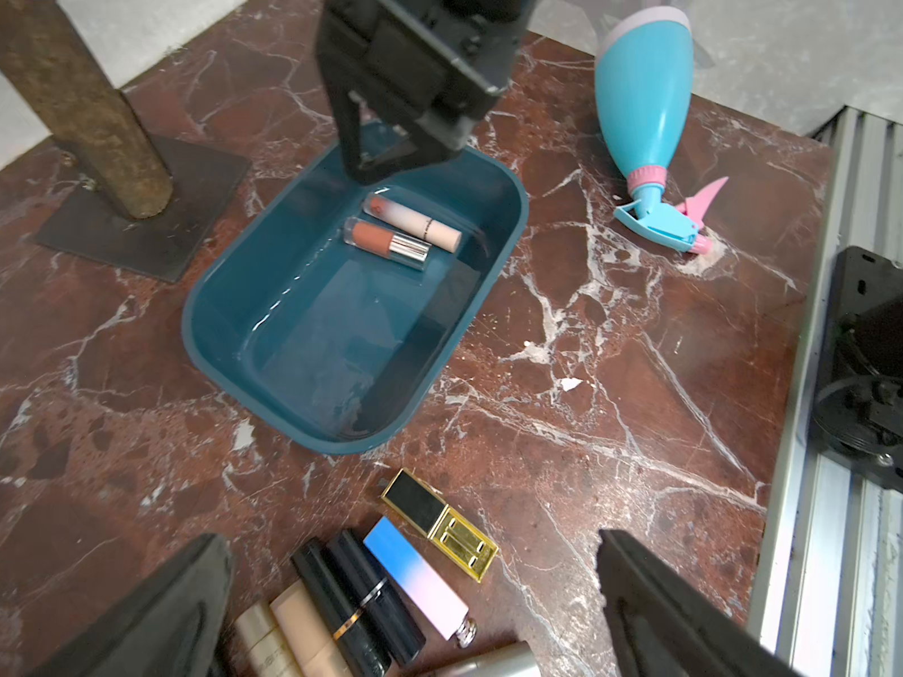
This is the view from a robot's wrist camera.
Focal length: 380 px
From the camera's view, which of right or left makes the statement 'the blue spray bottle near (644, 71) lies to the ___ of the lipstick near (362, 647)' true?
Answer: right
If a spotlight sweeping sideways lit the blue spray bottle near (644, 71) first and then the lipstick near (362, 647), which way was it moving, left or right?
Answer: left
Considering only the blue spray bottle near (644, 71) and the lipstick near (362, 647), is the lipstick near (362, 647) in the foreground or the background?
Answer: the foreground
